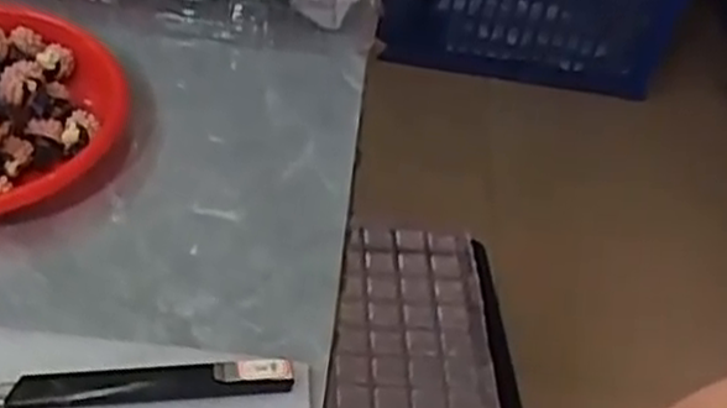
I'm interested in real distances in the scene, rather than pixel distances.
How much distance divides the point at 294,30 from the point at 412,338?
29.62 inches

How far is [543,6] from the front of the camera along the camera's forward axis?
190.3 centimetres

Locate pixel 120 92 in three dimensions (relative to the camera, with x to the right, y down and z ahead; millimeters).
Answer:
(-138, -64, 526)

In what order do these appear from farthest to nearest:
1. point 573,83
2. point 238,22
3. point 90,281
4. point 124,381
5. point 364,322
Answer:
point 573,83 → point 364,322 → point 238,22 → point 90,281 → point 124,381

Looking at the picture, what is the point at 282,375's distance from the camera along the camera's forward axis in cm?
41.3

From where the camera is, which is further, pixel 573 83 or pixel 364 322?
pixel 573 83

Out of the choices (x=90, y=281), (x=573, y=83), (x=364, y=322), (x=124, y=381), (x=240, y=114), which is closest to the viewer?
(x=124, y=381)

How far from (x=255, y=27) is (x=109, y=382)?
29.0cm

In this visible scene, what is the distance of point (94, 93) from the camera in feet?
1.78

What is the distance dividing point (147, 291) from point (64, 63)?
176 millimetres

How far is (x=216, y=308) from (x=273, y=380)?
5.7 cm

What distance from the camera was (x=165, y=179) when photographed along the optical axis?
500mm

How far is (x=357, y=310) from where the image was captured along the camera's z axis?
131.0 centimetres

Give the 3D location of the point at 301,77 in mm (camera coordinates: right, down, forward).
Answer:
(-40, -80, 595)

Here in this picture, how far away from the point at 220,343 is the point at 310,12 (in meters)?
0.27

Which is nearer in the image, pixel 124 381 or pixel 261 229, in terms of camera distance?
pixel 124 381

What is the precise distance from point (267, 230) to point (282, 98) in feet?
0.37

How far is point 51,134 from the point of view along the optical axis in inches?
19.87

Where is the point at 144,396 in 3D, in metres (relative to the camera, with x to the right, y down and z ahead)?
(-0.094, 0.082, 0.397)

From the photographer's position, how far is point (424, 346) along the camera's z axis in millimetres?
1295

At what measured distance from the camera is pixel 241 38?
0.62 meters

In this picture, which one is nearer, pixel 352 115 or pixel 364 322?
pixel 352 115

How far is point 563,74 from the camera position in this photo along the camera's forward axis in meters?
2.04
